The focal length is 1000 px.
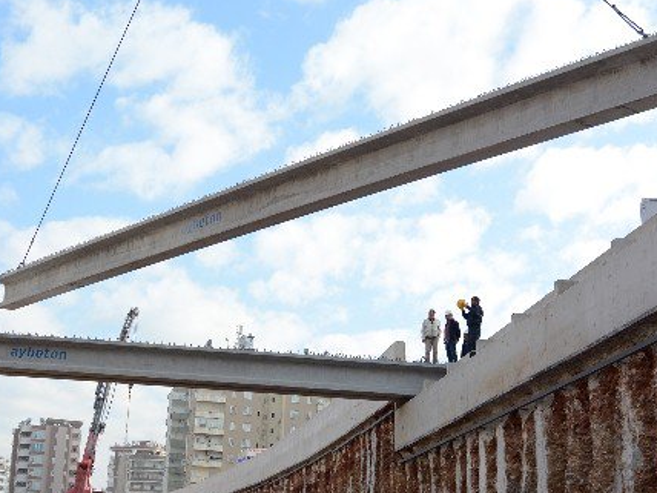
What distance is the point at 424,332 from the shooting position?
90.7ft

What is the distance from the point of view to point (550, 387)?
1620 cm

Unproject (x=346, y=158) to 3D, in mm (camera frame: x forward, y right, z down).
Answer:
(24625, 425, -2140)

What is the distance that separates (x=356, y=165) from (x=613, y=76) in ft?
22.3

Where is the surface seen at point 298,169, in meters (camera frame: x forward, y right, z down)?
(25.29, -0.76, -1.93)

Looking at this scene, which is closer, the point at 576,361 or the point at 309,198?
the point at 576,361

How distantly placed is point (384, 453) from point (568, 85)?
11336mm

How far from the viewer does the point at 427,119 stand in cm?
2274

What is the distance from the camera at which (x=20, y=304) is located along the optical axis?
3072 centimetres

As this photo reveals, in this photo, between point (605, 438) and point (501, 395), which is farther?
point (501, 395)

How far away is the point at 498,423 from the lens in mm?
18183

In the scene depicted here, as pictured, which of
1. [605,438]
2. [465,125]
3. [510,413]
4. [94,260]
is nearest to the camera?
[605,438]

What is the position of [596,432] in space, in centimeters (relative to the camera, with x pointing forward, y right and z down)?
(1433, 380, 264)

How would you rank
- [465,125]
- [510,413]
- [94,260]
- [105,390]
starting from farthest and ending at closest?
[105,390] > [94,260] > [465,125] > [510,413]

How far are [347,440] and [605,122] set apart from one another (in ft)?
48.6

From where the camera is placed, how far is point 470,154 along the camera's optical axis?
22.3 meters

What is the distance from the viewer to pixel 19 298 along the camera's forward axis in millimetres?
30534

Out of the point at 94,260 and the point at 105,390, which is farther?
the point at 105,390

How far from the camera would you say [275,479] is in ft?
136

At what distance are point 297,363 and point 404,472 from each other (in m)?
4.79

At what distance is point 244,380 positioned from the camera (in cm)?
2764

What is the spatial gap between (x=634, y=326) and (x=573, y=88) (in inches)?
323

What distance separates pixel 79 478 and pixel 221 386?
3800 centimetres
